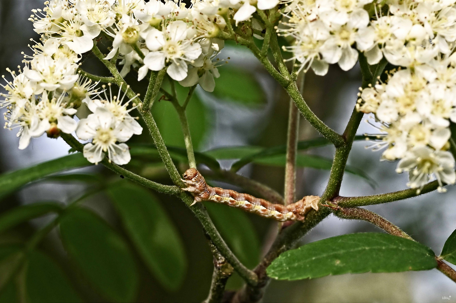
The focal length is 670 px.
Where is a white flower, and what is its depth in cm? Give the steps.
Position in the image: (170, 50)
Opposite edges: (138, 80), (187, 27)
Apparent span = √((187 - 138)² + (80 - 27)²) = 72 px
True span ≈ 1.2 cm
Distance from the camera = focal length · true span / apparent span = 670 · 1.2 / 72 = 11.2 cm
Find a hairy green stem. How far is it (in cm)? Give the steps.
Position in the image: (292, 148)
Opposite edges: (287, 204), (302, 72)
Apparent span = √((302 - 287)² + (204 - 72)²) = 133 px
True span ≈ 2.7 cm
Distance from the camera = focal length · true span / apparent span = 670 · 2.7 / 133 = 13.6 cm
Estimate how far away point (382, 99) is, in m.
0.10
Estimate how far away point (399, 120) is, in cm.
10.0
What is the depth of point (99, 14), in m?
0.12
